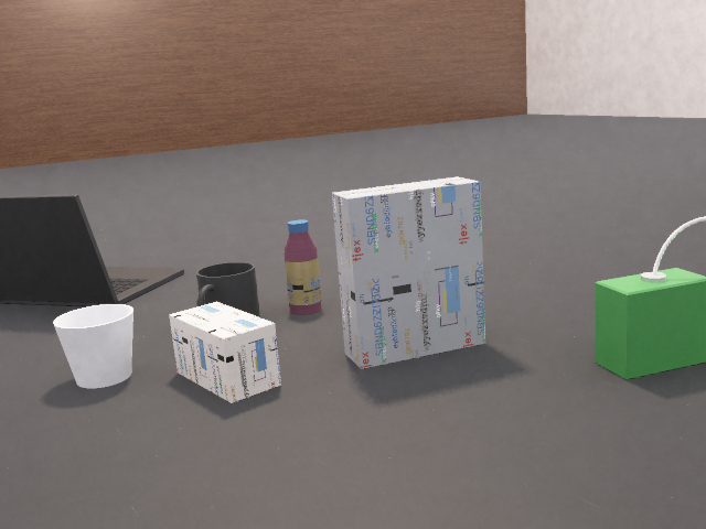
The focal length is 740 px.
(1) Depth estimate for the box at <409, 269>, please. I need it in cm. Tell me briefly.
Solution: Depth: 85.3 centimeters.
(2) The laptop at <62, 257> is how far from the camera, in cm? Tell me briefly.
Solution: 116.6 centimeters or so.
(3) If I'm looking through this camera, how far away is the bottle at <302, 270>, in cm? Tell me briefly.
Solution: 106.1 centimeters.
(4) Could you check which is nearer to the camera, the surface at <15, 414> or the surface at <158, 185>? Tell me briefly.
Solution: Looks like the surface at <15, 414>.
(5) The surface at <35, 272>: how much farther than the surface at <438, 254>, in cm? Tell me briefly.
Solution: 34.0 centimeters farther.
